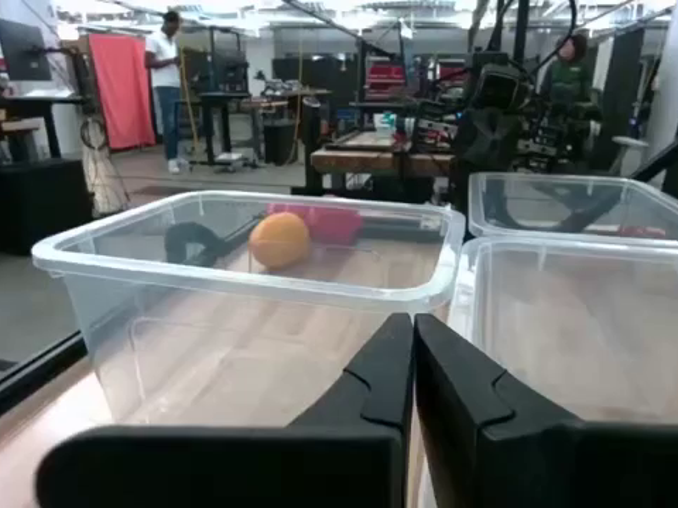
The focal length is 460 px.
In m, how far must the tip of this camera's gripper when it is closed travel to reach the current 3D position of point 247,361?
0.19

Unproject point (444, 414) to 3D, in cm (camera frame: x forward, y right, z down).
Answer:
(7.5, 1.8, 2.7)

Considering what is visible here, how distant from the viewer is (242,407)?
1.004 feet

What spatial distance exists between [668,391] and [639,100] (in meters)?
5.61

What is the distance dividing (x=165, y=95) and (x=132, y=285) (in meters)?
5.64

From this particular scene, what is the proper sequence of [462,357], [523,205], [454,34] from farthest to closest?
[454,34]
[523,205]
[462,357]

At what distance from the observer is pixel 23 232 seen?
3212 mm

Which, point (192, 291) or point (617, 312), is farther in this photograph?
point (617, 312)

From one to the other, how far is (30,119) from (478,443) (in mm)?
4334

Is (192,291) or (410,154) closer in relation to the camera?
(192,291)

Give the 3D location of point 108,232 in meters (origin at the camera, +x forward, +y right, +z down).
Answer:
(0.342, -0.166, -0.016)

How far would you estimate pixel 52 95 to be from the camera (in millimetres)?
4107

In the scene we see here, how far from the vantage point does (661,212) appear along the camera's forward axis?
397 mm

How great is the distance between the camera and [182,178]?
534.6 cm

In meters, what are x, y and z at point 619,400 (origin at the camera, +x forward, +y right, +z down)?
(0.329, 0.213, 0.111)

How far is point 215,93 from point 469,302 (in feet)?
18.51

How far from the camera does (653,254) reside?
27.0 centimetres

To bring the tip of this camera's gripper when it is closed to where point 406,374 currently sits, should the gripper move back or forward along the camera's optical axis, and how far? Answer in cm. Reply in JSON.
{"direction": "back", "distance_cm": 3.6}

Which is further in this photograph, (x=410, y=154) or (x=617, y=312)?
(x=410, y=154)

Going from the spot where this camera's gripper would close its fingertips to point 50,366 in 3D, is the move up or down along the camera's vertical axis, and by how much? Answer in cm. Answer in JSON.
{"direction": "down", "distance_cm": 7.9}

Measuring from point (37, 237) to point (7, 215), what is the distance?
21.7 centimetres

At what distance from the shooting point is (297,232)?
427 mm

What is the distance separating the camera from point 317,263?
433 mm

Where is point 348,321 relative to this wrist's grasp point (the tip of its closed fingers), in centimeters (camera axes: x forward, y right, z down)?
(13.3, -1.3, 1.5)

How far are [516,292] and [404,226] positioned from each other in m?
0.11

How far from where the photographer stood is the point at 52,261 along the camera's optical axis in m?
0.28

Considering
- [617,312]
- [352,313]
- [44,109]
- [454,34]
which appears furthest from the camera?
[454,34]
